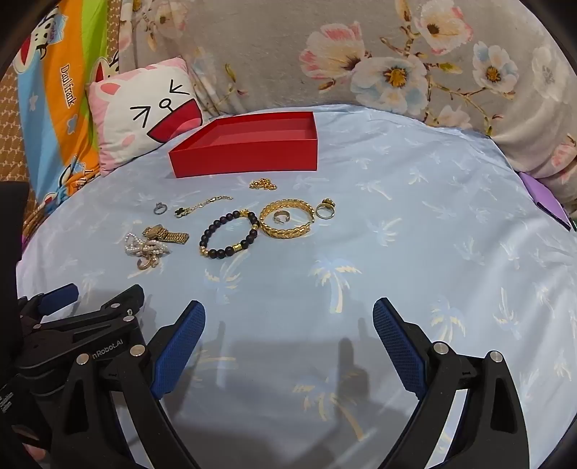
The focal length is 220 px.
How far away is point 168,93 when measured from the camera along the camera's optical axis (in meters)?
0.468

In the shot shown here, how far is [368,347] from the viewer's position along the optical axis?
0.131 metres

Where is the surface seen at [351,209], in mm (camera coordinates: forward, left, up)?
(246, -70, 38)

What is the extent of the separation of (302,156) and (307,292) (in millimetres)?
215

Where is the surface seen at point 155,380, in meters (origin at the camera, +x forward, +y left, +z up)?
(0.056, 0.046, -0.047)

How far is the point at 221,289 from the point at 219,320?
0.094ft

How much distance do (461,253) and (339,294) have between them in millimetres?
146

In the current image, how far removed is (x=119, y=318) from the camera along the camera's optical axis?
94 mm

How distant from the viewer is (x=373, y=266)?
0.183m

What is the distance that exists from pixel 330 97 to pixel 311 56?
5.50 inches

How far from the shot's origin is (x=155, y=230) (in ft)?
0.722

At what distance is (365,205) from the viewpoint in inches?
9.90

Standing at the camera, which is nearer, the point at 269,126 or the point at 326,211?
the point at 326,211

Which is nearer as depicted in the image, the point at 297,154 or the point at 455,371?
the point at 455,371

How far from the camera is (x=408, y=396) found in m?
0.101

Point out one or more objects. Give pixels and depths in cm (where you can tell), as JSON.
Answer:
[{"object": "gold watch", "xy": [165, 233], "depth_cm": 22.0}, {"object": "silver ring", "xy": [159, 208]}, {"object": "small gold chain", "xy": [263, 185]}, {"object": "black clover chain", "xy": [200, 206]}, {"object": "cartoon cat pillow", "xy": [141, 115], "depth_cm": 43.4}, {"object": "black bead bracelet", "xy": [229, 235]}]

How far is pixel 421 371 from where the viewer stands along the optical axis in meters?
0.061
